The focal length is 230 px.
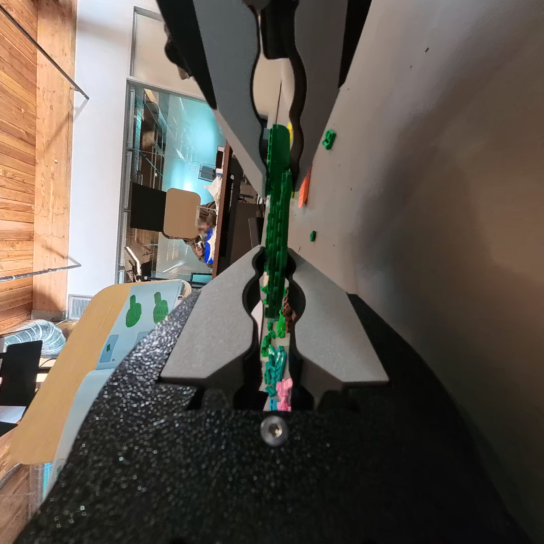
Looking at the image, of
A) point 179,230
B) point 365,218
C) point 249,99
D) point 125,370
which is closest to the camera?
point 125,370

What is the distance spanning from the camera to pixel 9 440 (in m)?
3.189

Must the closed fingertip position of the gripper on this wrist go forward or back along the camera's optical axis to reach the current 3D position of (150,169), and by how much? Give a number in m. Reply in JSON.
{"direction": "forward", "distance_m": 3.544}

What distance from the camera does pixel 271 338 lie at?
0.349 meters

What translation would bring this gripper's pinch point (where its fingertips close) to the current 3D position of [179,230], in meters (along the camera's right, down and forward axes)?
(-0.681, -0.289, 1.532)

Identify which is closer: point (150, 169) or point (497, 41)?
point (497, 41)

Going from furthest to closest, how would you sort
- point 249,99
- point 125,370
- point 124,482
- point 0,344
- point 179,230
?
point 179,230 → point 0,344 → point 249,99 → point 125,370 → point 124,482

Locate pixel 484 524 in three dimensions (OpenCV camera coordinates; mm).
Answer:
(36, 42, 38)

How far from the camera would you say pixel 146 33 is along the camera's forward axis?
3.361m

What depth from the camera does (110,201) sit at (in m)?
3.473

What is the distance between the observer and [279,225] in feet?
0.390

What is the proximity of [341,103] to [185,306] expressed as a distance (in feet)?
0.717

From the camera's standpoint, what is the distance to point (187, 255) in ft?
12.894

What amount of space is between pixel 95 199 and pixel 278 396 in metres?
4.298

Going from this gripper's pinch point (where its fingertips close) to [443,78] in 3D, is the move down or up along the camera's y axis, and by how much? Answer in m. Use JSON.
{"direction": "up", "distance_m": 0.071}

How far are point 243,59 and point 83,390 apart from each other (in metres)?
0.504

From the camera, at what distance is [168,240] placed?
3.930m

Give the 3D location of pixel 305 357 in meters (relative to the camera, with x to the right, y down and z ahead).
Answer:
(0.010, 0.026, 0.069)

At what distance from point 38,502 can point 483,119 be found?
18.999ft

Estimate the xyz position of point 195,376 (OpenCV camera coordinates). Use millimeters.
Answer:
(-22, 29, 64)

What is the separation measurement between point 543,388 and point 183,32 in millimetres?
173

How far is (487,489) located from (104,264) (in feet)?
14.462

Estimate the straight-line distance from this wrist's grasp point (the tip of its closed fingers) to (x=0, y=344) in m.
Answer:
0.854

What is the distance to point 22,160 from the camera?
2.962m

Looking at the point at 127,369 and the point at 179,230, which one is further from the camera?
the point at 179,230

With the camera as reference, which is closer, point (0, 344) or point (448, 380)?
point (448, 380)

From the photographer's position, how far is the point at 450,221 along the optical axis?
9.1 cm
